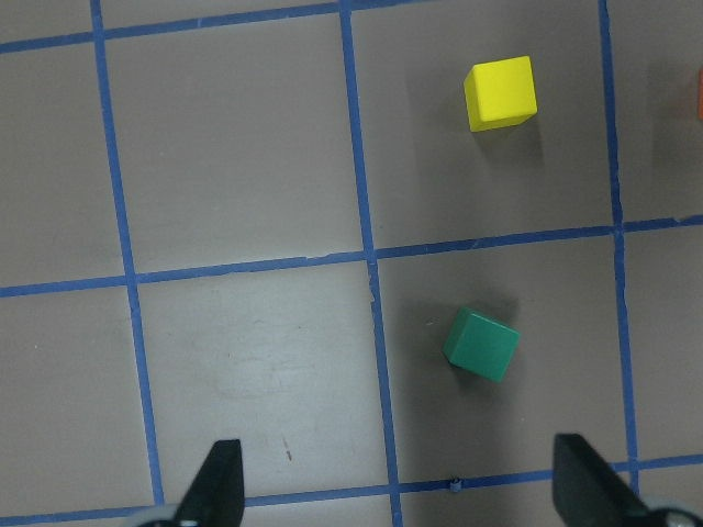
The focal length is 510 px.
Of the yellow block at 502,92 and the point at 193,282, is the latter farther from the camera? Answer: yes
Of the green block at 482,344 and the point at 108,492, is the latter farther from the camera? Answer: yes
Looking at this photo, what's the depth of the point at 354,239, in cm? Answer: roughly 50.7 centimeters
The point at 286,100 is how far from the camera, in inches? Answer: roughly 19.6 inches
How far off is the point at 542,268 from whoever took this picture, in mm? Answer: roughly 505 millimeters
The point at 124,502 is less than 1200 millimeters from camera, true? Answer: yes
